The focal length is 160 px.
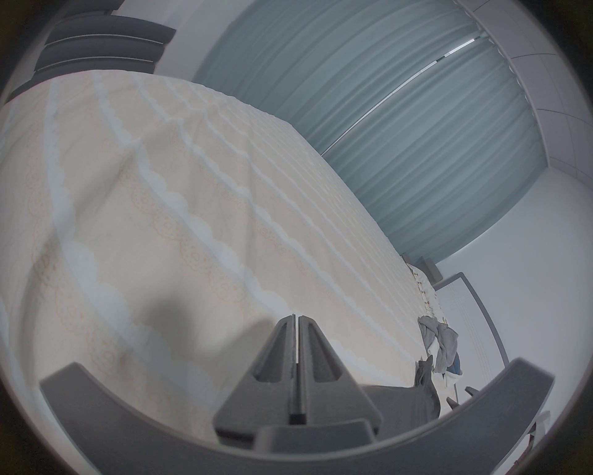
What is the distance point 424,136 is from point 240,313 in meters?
1.556

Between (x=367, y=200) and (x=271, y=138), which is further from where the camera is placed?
(x=367, y=200)

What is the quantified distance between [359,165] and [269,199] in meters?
1.228

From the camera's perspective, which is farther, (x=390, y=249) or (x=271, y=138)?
(x=390, y=249)

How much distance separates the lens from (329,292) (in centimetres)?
18.7

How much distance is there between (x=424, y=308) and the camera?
2.584ft

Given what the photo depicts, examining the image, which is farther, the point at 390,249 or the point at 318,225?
the point at 390,249

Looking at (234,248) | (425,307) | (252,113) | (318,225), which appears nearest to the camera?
(234,248)

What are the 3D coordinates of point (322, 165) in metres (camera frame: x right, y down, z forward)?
(0.130, -0.340, 0.716)

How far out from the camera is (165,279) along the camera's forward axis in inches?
2.98

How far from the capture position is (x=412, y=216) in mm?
1248

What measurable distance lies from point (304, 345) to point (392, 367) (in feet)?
0.836

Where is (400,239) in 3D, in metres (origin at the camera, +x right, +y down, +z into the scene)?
(1.027, 0.021, 1.397)

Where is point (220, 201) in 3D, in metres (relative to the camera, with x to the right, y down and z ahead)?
(-0.071, -0.035, 0.142)

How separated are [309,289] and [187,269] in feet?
0.384

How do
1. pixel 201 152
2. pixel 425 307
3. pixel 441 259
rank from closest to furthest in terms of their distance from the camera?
pixel 201 152, pixel 425 307, pixel 441 259

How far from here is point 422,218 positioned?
1.231 meters

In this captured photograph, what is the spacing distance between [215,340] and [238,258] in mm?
63

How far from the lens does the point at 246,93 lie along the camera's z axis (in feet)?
3.581

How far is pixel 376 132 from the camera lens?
1.008 m

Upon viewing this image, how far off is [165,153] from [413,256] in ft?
6.416

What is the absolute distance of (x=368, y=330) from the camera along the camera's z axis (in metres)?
0.203

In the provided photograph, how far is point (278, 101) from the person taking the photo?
3.501 ft
